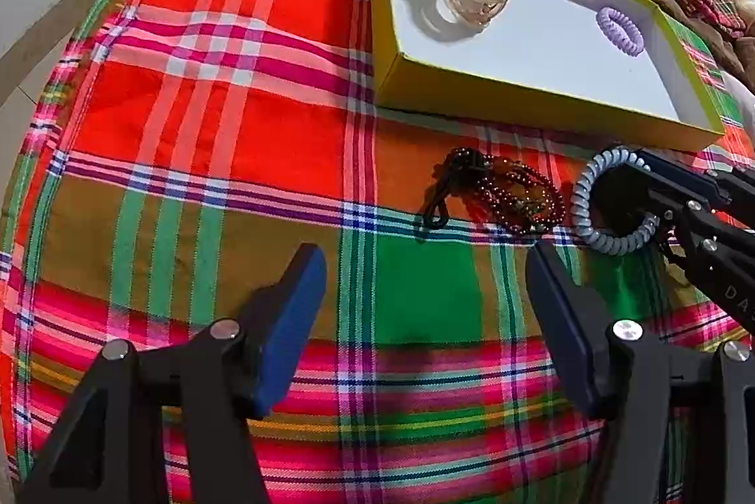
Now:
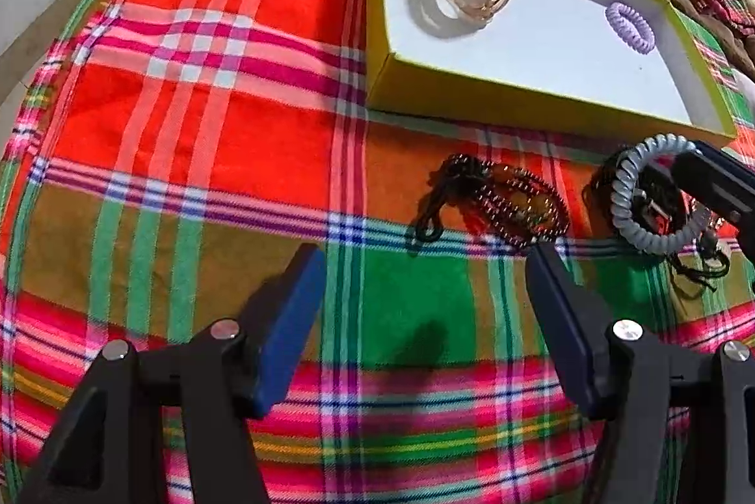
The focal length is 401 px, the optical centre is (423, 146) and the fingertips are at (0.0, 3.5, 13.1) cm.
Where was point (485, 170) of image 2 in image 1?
[486, 162]
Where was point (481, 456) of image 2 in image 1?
[489, 433]
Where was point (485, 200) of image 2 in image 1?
[486, 191]
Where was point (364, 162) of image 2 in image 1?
[374, 155]
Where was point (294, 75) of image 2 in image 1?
[306, 74]
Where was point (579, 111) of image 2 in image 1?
[574, 108]
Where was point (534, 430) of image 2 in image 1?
[538, 408]
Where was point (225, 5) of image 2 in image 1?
[238, 9]
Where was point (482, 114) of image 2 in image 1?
[482, 111]
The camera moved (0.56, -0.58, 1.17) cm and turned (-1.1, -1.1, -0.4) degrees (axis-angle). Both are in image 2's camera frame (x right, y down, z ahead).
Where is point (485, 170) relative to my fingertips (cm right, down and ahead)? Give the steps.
Match in image 1: (486, 162)
Lens distortion: small
With the camera's turn undone = (486, 162) rotated by (1.1, 1.1, 0.4) degrees = (494, 155)
Parallax in y = 155 - 170 = -15 px
Pixels from centre = 155 - 146 = 9 px
Depth = (focal length * move down - pixels from centre * move ahead) / parallax = (401 * (-0.58) - 9 * 1.17) / (-15) = (-232.58 - 10.53) / (-15) = -243.11 / (-15) = 16.2 cm
Right of the camera = (x - centre x) * depth / focal length = (485 - 423) * 16.2 / 401 = 2.5 cm
Down from the camera = (y - centre y) * depth / focal length = (170 - 146) * 16.2 / 401 = 1.0 cm
Offset = (right, down, depth) - fingertips = (2.5, 1.0, 16.2) - (0.0, 3.5, 13.1) = (2.5, -2.5, 3.1) cm
Between the fingers? no
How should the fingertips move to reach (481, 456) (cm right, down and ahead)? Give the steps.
Match in image 1: (489, 433)
Lens distortion: too large to triangulate
Estimated depth ≈ 11.4 cm
Right of the camera ≈ 2.1 cm
Down from the camera ≈ 11.4 cm
Offset = (right, down, depth) - fingertips = (2.1, 11.4, 11.4) - (0.0, 3.5, 13.1) = (2.1, 7.9, -1.7) cm
Between the fingers? no
